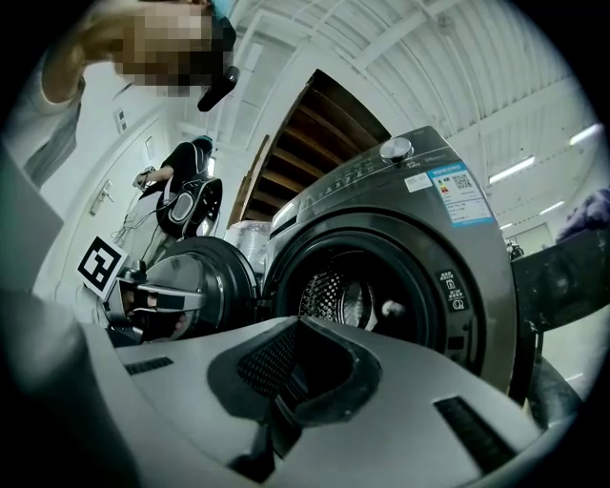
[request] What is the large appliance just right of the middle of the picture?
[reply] A front-loading washing machine
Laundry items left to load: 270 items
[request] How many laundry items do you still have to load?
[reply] I still have 270 items left to load.
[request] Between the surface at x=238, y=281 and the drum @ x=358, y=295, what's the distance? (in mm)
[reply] About 538 mm.
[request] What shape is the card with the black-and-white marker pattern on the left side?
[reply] The card is square, though it looks tilted from your view.
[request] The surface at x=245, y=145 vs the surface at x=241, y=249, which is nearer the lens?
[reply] The surface at x=241, y=249.
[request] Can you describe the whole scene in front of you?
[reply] A dark grey front-loading washing machine stands with its round door open in a bright room with white walls and ceiling. Part of your gripper fills the bottom of the view, and a person with a blurred face leans in at the top left. A black-and-white marker card is on the left, and a dark brown slatted structure rises behind the machine.
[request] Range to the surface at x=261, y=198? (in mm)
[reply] About 1668 mm.
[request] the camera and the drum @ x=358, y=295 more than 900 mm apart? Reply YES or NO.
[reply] NO.
